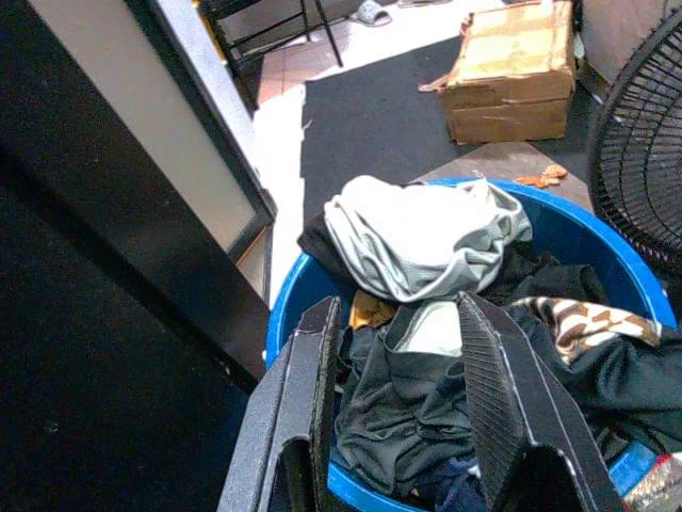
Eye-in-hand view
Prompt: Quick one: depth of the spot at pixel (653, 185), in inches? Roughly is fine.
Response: Along the camera's viewing axis, the spot at pixel (653, 185) is 18in out.

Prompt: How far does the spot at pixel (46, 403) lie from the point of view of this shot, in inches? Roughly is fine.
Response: From the viewpoint of this photo, the spot at pixel (46, 403) is 7in away.

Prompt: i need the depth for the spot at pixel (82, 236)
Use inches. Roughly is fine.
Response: From the look of it, the spot at pixel (82, 236) is 9in from the camera.

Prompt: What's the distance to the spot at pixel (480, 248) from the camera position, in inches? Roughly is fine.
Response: The depth of the spot at pixel (480, 248) is 15in.

